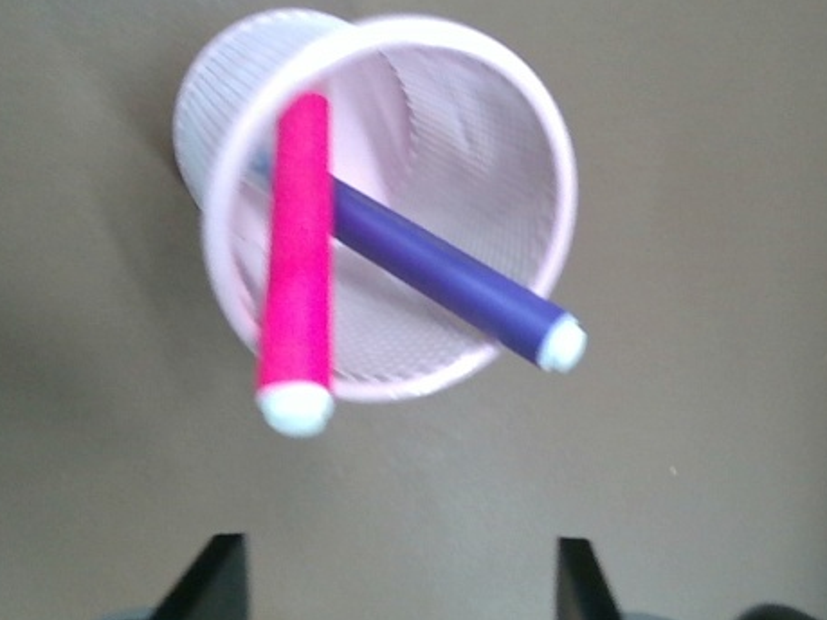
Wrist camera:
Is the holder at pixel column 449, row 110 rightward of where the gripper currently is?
Yes
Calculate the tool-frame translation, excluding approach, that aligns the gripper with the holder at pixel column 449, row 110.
0.4 in right, then 4.5 in up
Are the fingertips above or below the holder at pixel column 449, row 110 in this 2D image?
Below
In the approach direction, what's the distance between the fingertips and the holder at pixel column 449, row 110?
Approx. 2.5 in
